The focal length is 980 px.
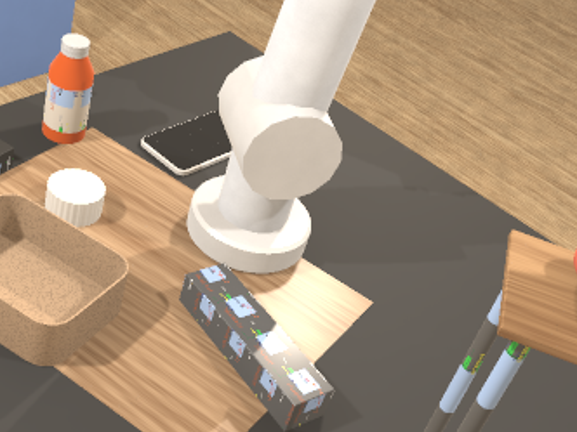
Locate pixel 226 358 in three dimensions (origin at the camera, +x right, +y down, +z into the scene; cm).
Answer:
(-5.8, 13.3, 90.6)

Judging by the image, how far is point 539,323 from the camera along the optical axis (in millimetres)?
648

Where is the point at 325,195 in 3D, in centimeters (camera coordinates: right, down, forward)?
(4.4, -2.4, 115.8)

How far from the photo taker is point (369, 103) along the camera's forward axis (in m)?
2.92

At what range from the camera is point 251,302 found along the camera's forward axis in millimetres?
923

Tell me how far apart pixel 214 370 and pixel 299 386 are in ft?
0.28

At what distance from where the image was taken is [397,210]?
117.1cm

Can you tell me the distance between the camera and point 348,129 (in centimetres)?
128.9

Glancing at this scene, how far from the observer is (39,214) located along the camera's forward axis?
93.2 centimetres

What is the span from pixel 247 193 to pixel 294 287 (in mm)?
112

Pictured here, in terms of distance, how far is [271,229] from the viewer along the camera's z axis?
3.329 feet

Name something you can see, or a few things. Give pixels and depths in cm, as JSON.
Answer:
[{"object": "bottle", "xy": [68, 91], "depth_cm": 106.0}]

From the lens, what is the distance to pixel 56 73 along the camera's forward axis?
1.05 metres
